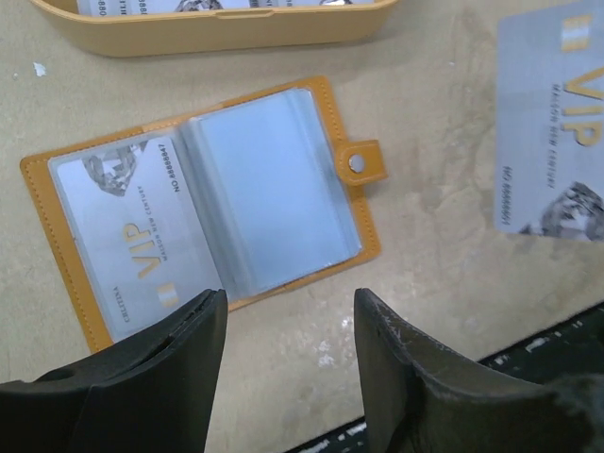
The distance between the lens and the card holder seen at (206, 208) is 8.0 inches.
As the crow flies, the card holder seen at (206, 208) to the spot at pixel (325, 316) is 3.5 inches.
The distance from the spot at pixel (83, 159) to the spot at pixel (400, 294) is 7.1 inches.
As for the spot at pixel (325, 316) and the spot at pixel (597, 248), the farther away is the spot at pixel (597, 248).
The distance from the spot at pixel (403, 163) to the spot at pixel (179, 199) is 5.0 inches.
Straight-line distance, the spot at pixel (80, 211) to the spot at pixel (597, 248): 12.2 inches.
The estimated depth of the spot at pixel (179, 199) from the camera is 7.9 inches.
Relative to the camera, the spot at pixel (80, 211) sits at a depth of 7.6 inches.
